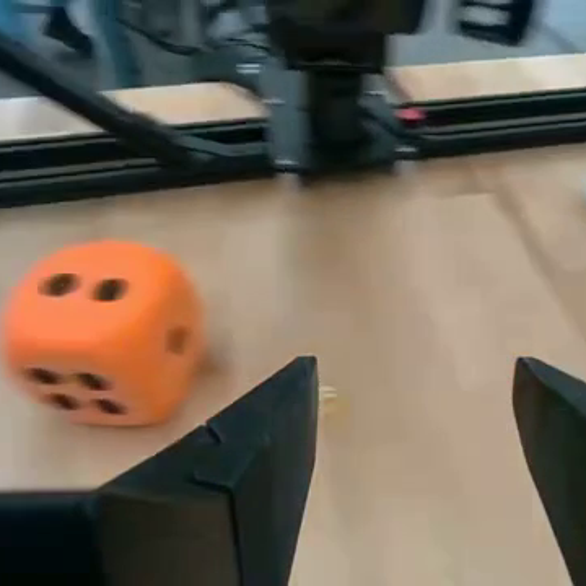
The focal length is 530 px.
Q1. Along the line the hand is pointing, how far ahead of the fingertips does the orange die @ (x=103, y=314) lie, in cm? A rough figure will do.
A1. 15 cm

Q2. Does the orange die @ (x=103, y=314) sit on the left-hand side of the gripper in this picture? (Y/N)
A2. Y

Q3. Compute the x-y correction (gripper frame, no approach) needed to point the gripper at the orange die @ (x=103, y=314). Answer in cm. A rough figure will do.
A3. 15 cm left and 5 cm down

